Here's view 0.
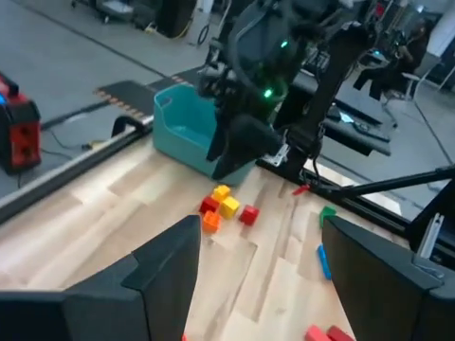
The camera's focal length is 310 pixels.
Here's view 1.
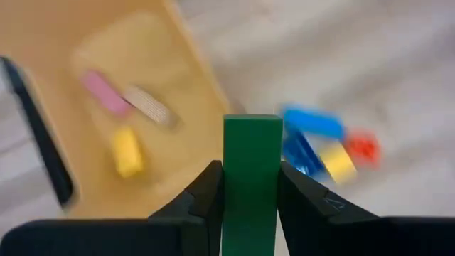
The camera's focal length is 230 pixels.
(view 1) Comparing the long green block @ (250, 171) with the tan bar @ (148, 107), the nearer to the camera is the long green block.
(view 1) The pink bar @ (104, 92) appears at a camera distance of 0.32 m.
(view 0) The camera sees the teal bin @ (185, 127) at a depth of 0.85 m.
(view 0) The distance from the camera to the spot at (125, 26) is 4.24 m.
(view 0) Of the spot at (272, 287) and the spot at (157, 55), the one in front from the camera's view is the spot at (272, 287).
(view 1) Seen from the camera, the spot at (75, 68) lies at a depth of 0.32 m.
